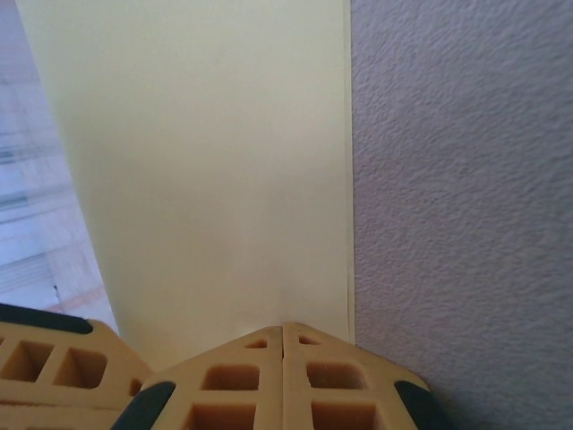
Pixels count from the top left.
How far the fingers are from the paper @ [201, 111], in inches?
2.4 in

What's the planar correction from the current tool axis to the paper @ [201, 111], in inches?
0.8 in left, 2.2 in up

